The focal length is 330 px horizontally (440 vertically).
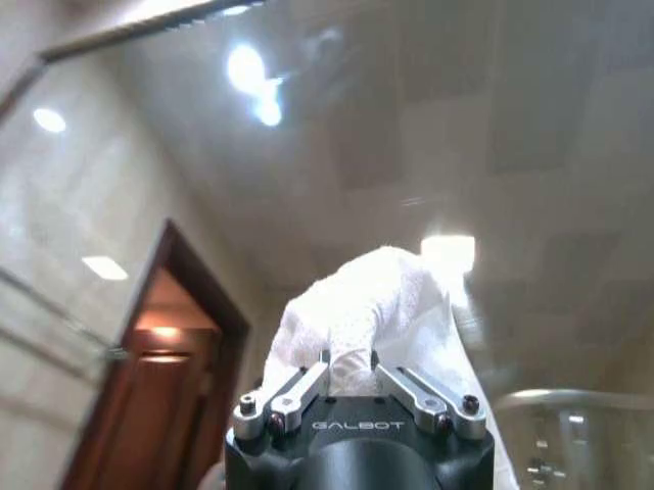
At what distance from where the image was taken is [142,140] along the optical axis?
1157mm

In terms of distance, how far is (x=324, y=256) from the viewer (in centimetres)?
158.1

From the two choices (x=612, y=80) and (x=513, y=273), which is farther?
(x=513, y=273)

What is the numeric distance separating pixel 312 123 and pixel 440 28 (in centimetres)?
46.8

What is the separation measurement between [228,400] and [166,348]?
428mm

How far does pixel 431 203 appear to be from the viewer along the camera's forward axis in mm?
1308

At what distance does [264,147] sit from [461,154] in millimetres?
726

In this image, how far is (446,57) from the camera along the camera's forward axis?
38.62 inches

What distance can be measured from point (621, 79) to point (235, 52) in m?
1.161

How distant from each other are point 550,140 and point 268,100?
956 millimetres

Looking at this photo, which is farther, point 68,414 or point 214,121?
point 214,121

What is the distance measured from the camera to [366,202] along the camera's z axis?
135.0 centimetres

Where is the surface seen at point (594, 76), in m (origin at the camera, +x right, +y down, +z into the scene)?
(0.769, -0.368, 0.954)

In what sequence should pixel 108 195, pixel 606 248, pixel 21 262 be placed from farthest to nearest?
pixel 606 248 > pixel 108 195 > pixel 21 262

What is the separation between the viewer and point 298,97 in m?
1.123

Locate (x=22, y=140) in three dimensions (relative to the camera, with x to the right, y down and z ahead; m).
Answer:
(-0.765, -0.194, 0.816)

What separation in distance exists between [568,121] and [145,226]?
142.1 centimetres

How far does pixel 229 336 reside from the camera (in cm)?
160.1

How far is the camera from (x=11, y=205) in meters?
0.775

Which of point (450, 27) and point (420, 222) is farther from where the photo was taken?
point (420, 222)

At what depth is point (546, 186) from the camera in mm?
1190

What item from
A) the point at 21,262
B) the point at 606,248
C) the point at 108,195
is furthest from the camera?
the point at 606,248

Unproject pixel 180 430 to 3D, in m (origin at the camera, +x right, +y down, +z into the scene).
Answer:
(-0.647, 0.602, 1.405)
